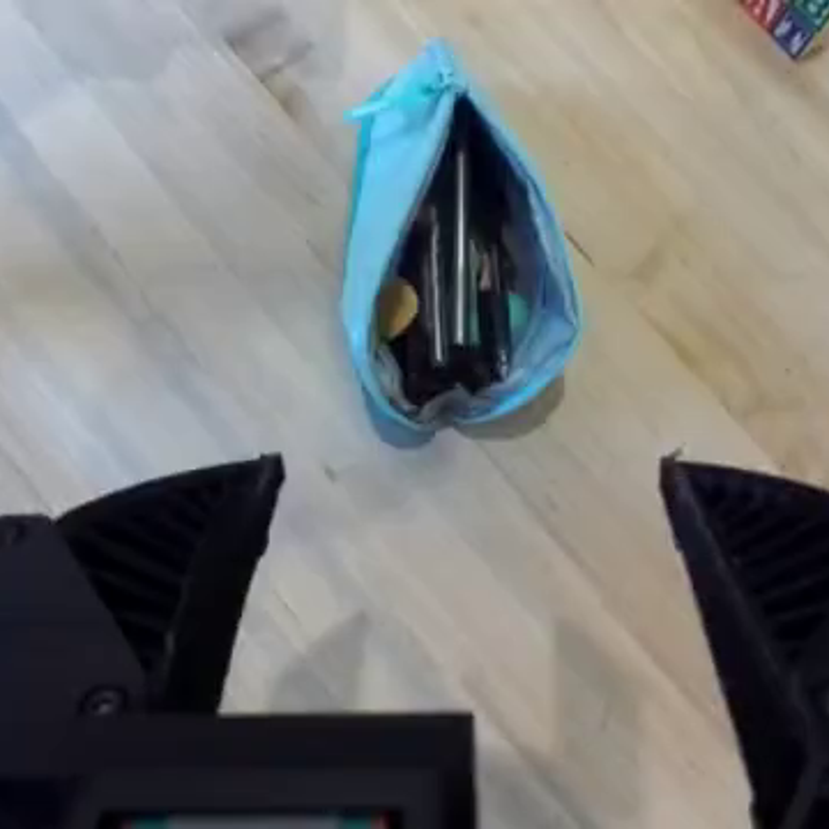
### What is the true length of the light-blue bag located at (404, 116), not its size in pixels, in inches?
8.0in

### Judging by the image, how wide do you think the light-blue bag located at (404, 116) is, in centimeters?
11.4cm

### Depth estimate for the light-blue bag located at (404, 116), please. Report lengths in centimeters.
46.7cm

